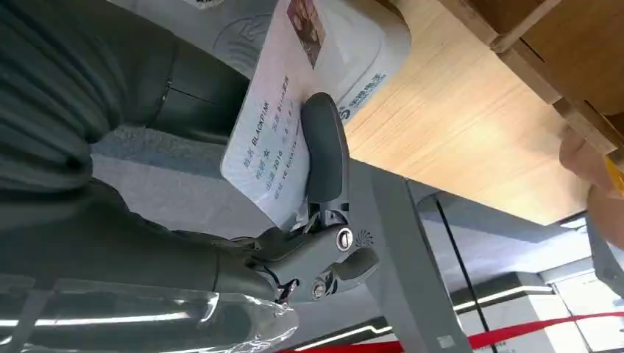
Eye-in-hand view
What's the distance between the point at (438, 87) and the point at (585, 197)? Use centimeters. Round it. 35cm
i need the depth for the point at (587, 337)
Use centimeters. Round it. 408cm
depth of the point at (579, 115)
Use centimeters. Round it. 9cm
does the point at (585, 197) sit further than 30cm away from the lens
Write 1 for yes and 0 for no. 1
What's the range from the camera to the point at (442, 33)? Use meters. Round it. 0.18m
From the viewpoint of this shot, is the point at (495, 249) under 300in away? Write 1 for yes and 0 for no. 1
